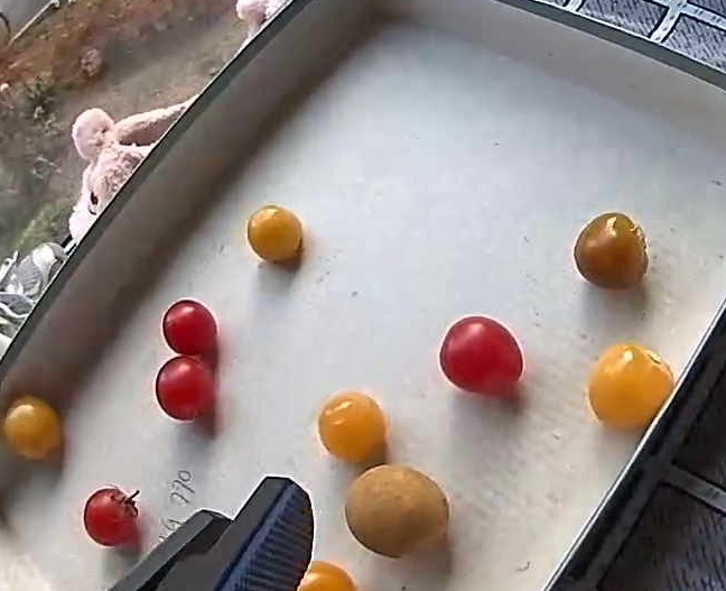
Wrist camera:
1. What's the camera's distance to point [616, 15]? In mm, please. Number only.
256
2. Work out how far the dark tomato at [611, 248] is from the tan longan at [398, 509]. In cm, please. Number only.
9.8
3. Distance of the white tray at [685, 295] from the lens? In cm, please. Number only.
19.8
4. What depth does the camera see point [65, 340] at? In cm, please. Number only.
27.0
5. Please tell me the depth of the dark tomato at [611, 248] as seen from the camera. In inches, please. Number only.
7.7
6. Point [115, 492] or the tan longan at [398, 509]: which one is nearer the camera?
tan longan at [398, 509]
